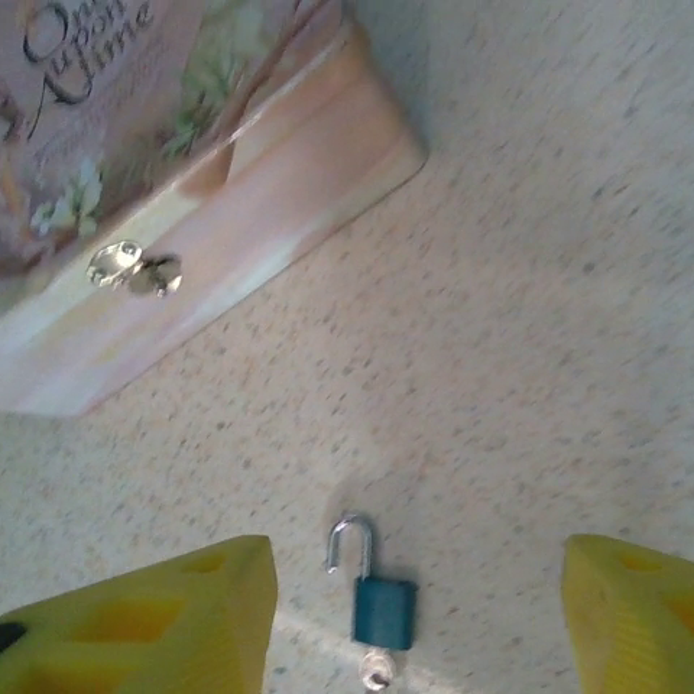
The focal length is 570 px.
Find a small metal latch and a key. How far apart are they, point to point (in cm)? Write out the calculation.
Small metal latch: pixel (129, 268), depth ≈ 21.5 cm
Key: pixel (375, 670), depth ≈ 22.4 cm
Offset across the image ≈ 18.4 cm
Depth offset = 22.4 - 21.5 = 0.9 cm
Straight-line distance = √(offset across the image² + depth offset²) = √(18.4² + 0.9²) = 18.4 cm
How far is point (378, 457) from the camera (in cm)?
24.0
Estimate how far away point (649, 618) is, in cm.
6.4
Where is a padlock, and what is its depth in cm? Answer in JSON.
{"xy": [382, 607], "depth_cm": 21.9}
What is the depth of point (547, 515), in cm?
21.3
